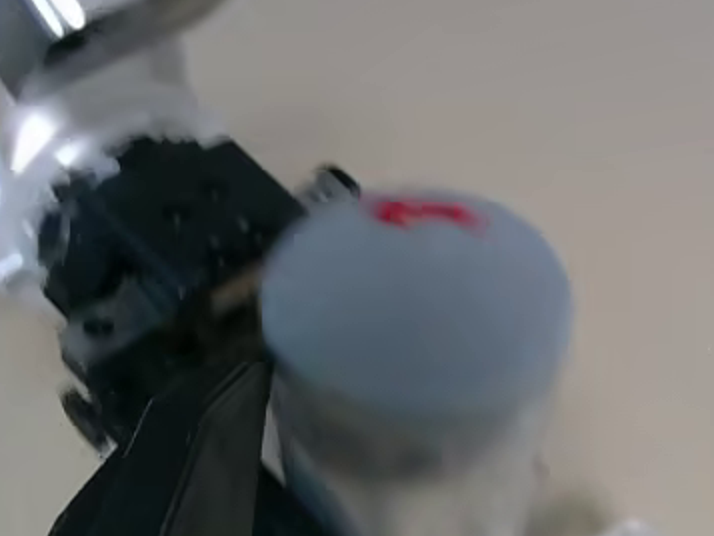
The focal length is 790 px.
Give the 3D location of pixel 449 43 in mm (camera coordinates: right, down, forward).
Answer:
(64, -154, 550)

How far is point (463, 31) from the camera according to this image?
1.839 feet

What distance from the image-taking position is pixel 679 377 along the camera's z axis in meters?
0.340

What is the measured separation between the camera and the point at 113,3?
12.6 centimetres

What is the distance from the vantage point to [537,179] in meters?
0.443

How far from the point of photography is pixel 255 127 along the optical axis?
1.588ft

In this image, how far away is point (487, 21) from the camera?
1.875ft

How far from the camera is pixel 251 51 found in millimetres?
546

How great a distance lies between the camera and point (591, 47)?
0.541m

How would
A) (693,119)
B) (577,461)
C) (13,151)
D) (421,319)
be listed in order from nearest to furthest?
(421,319)
(13,151)
(577,461)
(693,119)

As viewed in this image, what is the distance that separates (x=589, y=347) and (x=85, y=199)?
258mm

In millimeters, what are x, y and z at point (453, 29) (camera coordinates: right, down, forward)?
(68, -167, 563)

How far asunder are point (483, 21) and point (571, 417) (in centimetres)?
34.2

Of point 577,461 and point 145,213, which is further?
point 577,461

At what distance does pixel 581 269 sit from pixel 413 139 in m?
0.137

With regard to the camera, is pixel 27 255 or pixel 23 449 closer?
pixel 27 255

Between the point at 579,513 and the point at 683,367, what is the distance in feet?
0.306

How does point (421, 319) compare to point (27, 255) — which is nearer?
point (421, 319)

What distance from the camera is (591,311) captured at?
1.217 ft

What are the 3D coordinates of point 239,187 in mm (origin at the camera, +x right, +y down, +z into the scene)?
(-23, -16, 163)

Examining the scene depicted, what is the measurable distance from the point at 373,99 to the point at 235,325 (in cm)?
36.8

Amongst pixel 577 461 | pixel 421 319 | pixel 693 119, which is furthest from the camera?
pixel 693 119

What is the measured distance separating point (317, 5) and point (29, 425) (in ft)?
1.229
